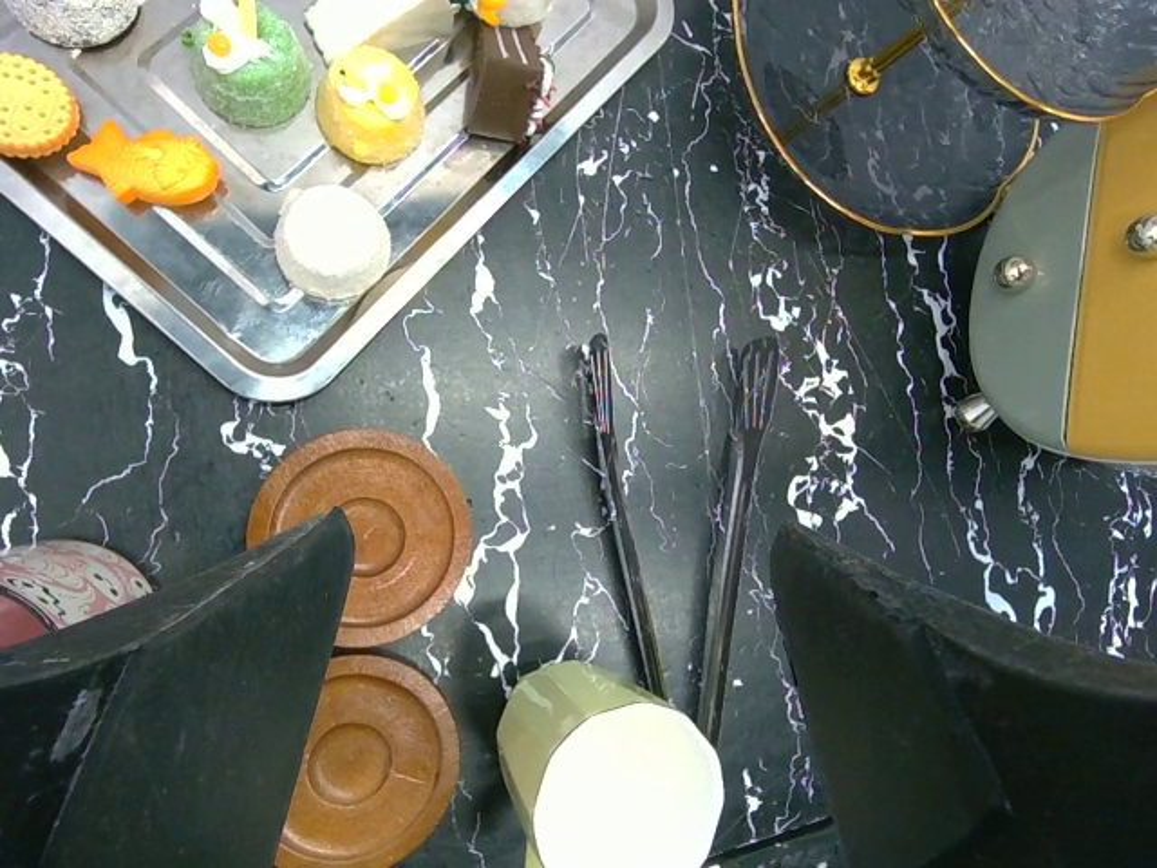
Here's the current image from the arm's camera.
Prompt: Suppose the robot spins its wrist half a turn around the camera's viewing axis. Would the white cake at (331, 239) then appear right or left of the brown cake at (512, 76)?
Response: right

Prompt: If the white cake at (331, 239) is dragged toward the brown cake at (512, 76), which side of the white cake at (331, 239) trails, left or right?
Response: left

